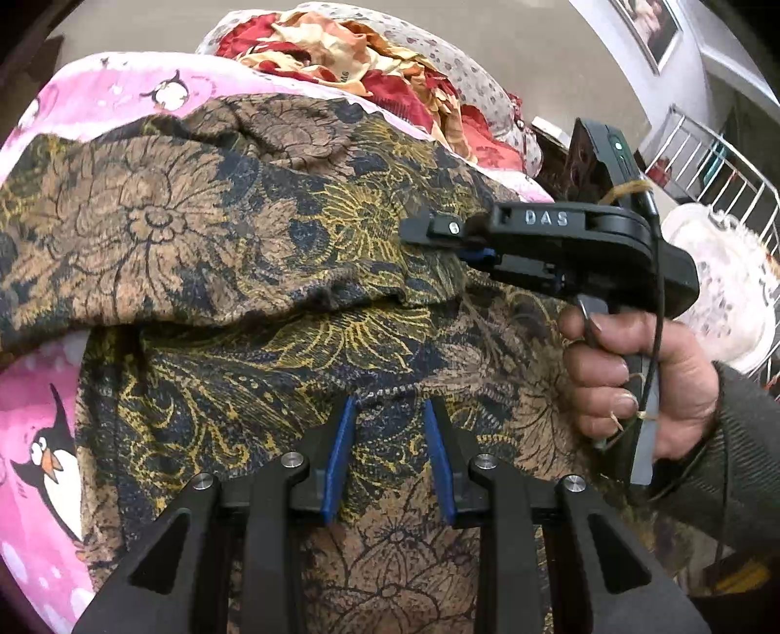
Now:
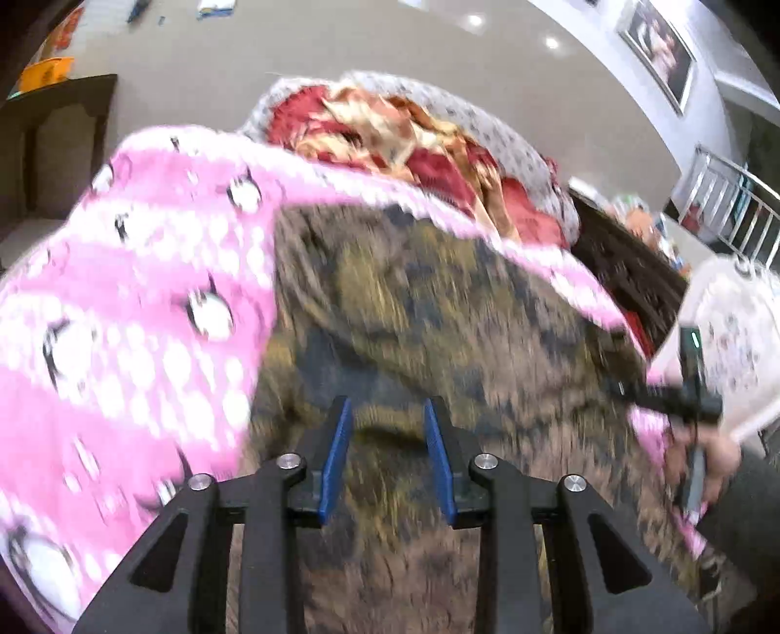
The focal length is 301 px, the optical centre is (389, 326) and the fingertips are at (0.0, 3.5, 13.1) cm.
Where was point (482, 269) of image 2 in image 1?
[442, 169]
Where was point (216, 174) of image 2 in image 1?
[142, 82]
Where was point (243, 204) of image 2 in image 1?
[167, 101]
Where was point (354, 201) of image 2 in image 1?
[294, 92]
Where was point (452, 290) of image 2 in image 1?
[407, 183]
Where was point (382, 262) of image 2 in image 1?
[323, 151]
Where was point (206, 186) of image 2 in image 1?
[130, 94]
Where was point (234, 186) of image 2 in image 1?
[160, 88]
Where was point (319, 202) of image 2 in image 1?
[252, 93]
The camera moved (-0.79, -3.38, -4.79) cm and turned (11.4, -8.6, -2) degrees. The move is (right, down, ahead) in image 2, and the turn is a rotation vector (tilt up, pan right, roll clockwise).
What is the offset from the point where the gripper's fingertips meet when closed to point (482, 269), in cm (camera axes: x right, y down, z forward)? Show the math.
Same point in image 1: (442, 169)
Lens distortion: too large to triangulate
Depth ≈ 32.1 cm
Right of the camera ≈ 10.4 cm
Down from the camera ≈ -6.3 cm
Offset = (right, down, depth) - fingertips = (10.4, -6.3, 32.1) - (0.0, 3.5, 13.1) = (10.4, -9.8, 19.0) cm
Would the fingertips close on that exact spot? no
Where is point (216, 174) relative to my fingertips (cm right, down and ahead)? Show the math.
Same point in image 1: (142, 82)
Lens distortion: too large to triangulate
Depth ≈ 22.8 cm
Right of the camera ≈ -16.9 cm
Down from the camera ≈ -14.8 cm
Offset = (right, down, depth) - fingertips = (-16.9, -14.8, 22.8) - (0.0, 3.5, 13.1) = (-16.9, -18.3, 9.7) cm
Would the fingertips close on that exact spot? no
